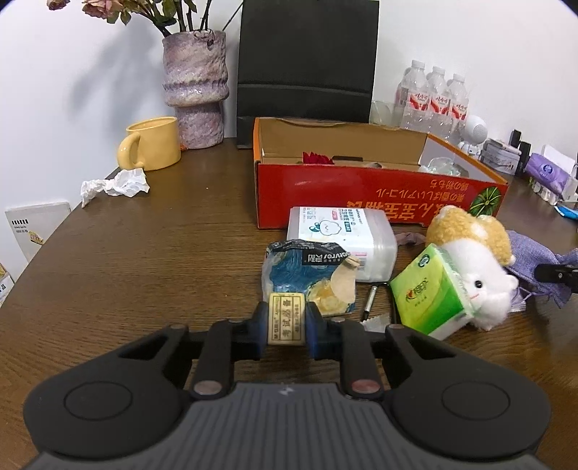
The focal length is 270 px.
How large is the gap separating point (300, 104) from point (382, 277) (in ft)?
1.28

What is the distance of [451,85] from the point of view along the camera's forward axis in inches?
19.79

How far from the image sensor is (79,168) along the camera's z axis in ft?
1.94

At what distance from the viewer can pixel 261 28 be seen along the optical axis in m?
0.37

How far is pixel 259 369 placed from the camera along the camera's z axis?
0.508 feet

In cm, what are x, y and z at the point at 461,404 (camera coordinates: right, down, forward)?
(4.1, 3.8, 4.4)

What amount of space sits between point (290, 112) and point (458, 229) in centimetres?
38.7

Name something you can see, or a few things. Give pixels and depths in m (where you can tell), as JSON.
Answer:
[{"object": "worktop", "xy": [145, 253], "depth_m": 0.239}, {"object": "cotton swab box", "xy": [343, 239]}, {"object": "small cream eraser", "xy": [286, 320], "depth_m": 0.139}, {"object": "green tissue pack", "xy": [430, 289], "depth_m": 0.162}]

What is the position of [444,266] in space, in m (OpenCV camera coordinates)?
(0.107, 0.016, 0.161)

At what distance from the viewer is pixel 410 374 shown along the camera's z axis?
65 millimetres

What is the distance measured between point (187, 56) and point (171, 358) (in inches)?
19.57

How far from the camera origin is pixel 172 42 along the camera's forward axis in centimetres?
35.7

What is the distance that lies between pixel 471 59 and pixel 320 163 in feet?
2.04

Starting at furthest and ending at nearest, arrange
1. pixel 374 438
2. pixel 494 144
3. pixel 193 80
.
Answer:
pixel 494 144, pixel 193 80, pixel 374 438

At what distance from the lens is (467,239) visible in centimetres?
18.9

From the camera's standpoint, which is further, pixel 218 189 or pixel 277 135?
pixel 277 135

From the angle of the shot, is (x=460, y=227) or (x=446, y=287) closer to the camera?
(x=446, y=287)

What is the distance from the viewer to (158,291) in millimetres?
202
